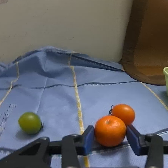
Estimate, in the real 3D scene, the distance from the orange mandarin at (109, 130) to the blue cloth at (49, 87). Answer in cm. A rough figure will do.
Estimated: 18cm.
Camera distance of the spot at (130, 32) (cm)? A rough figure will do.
Close to 37cm.
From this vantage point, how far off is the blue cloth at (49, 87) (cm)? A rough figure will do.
Close to 29cm.
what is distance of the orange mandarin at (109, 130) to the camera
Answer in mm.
The depth is 145mm.
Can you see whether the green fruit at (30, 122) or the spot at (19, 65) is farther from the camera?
I'd go with the spot at (19, 65).
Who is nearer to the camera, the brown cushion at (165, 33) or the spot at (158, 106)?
The nearer one is the spot at (158, 106).
